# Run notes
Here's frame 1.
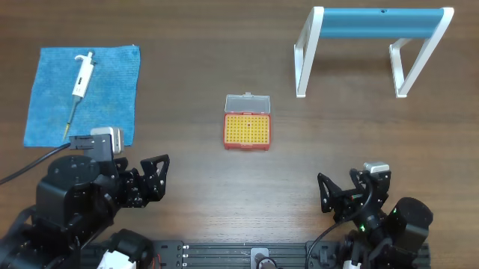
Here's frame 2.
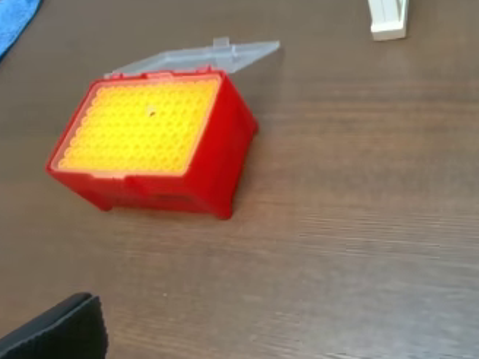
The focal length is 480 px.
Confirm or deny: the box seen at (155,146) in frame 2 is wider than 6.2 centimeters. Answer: yes
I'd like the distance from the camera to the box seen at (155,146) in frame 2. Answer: Approximately 31.2 centimeters.
